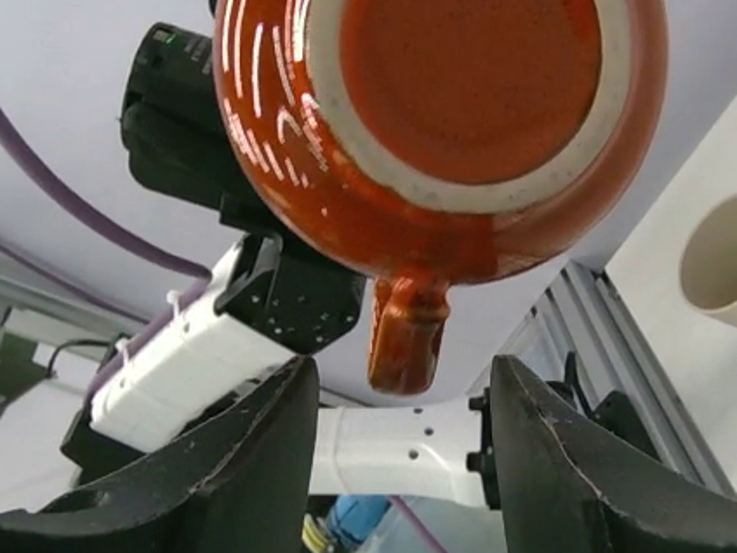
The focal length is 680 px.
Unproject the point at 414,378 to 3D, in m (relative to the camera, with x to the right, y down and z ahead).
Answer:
(0.009, 0.021, 0.138)

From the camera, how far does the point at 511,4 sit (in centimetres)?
10.0

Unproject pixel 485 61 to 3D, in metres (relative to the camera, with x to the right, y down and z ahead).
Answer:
(0.018, -0.033, 0.102)

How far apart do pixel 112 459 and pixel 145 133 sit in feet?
0.887

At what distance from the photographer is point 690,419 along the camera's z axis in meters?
0.498

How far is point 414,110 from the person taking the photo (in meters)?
0.103

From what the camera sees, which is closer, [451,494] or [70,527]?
[70,527]

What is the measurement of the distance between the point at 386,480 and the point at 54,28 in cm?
49.8

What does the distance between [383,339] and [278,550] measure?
1.73 inches

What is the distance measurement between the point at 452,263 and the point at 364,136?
28 millimetres

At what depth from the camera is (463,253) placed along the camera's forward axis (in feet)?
0.374

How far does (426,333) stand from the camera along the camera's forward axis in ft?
0.423

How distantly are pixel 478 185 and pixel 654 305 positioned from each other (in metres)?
0.541

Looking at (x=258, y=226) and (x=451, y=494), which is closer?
(x=258, y=226)

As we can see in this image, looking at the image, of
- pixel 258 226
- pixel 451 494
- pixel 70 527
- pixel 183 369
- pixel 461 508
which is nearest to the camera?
pixel 70 527

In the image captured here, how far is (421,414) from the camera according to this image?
0.482 meters

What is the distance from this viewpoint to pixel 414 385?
14.0 centimetres

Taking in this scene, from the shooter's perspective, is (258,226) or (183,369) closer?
(258,226)

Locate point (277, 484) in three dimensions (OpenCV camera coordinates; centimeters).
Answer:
(-1.3, 3.1, 10.2)

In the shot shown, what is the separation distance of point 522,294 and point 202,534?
744mm

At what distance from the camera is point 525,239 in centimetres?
11.5

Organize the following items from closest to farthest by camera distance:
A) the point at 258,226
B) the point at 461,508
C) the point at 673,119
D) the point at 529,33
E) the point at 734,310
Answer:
the point at 529,33 → the point at 258,226 → the point at 734,310 → the point at 673,119 → the point at 461,508

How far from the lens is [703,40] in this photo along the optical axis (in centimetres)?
62.2
